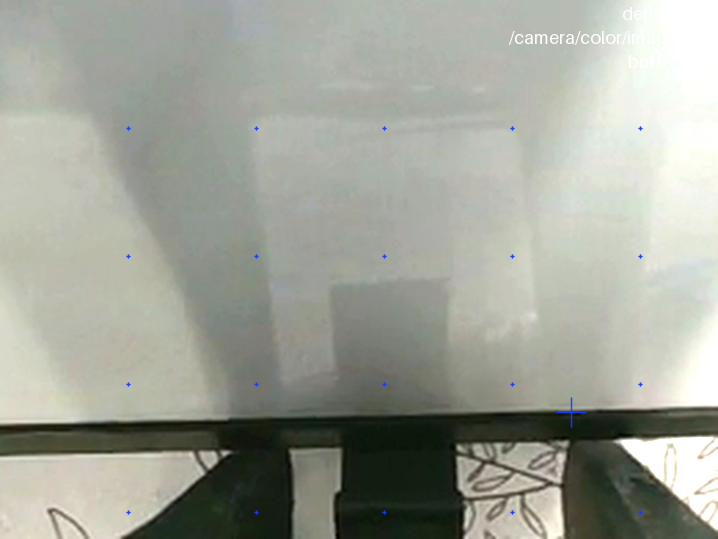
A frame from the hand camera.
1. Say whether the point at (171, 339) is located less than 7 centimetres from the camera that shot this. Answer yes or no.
No
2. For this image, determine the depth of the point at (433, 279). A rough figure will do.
10 centimetres
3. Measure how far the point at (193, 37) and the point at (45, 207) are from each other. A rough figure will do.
2 centimetres
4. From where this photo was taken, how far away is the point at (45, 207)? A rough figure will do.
9 centimetres
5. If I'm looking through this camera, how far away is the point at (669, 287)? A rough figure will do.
11 centimetres
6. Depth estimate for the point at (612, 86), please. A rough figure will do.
8 centimetres
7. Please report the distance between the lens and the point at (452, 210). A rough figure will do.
10 centimetres
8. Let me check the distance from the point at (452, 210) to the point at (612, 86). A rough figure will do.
2 centimetres
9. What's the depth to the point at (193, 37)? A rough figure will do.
8 centimetres
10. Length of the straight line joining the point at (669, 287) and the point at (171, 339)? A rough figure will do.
5 centimetres
